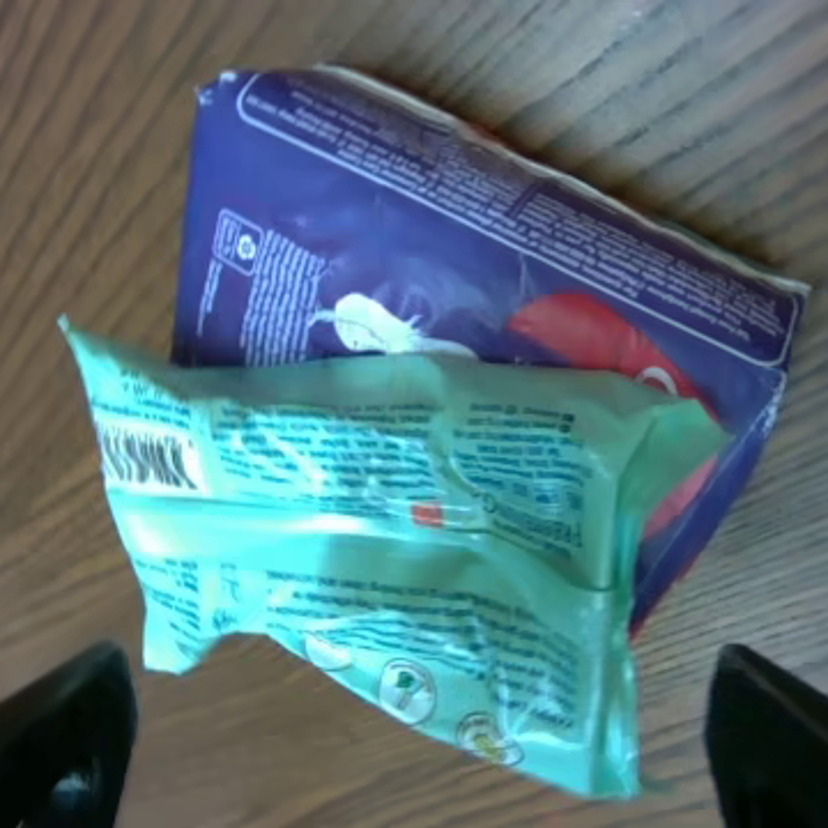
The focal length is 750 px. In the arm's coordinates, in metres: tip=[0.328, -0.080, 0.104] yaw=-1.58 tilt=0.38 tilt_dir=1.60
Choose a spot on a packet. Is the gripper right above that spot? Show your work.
Packet: at (380, 507)
Where the gripper would land: (494, 540)
Error right in the image: about -0.020 m
Error up in the image: about 0.002 m
Image right, in the arm's axes = (cos(yaw), sin(yaw)) = (cos(-1.58), sin(-1.58)) = (-0.009, -1.000)
Image up, in the arm's axes = (-sin(yaw), cos(yaw)) = (1.000, -0.009)
Move = error right * image right + error up * image up = -0.020 * (-0.009, -1.000) + 0.002 * (1.000, -0.009) = (0.002, 0.020) m
New position = tip + move = (0.328, -0.080) + (0.002, 0.020) = (0.330, -0.060) m
Distance to move = sqrt(0.002^2 + 0.020^2) = 0.02010 m
Lined up (within 0.02 m)? 0.02010 >= 0.02, so no
